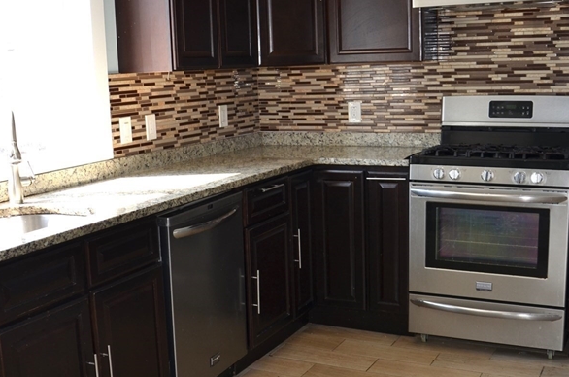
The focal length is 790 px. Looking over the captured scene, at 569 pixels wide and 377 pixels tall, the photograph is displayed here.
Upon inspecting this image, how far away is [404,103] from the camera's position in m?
4.48

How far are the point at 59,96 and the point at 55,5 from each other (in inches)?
15.6

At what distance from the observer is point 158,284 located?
299 centimetres

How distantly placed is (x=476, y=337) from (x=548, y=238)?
0.60 metres

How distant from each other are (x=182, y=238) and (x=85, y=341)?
60cm

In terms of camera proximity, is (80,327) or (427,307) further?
(427,307)

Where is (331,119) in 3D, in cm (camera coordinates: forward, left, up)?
(468, -28, 40)

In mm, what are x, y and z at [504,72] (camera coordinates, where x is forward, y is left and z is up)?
(4234, -1162, 613)

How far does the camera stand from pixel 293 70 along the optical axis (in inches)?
186

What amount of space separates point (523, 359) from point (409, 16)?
1.80 m

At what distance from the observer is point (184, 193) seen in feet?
10.2

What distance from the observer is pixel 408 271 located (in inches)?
158

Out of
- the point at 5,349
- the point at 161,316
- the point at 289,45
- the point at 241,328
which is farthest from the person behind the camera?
the point at 289,45

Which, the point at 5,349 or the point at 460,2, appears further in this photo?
the point at 460,2

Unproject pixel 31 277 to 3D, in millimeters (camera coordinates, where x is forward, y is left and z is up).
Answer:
(2416, 777, -273)

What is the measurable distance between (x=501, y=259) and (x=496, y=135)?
0.77 metres

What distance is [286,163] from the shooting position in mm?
3895

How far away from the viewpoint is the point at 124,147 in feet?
12.2

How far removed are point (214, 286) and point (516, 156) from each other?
157 centimetres

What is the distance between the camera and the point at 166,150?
13.2ft

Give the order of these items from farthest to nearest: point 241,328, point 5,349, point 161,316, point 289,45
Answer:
point 289,45
point 241,328
point 161,316
point 5,349

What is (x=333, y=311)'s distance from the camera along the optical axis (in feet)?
14.1

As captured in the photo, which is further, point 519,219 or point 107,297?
point 519,219
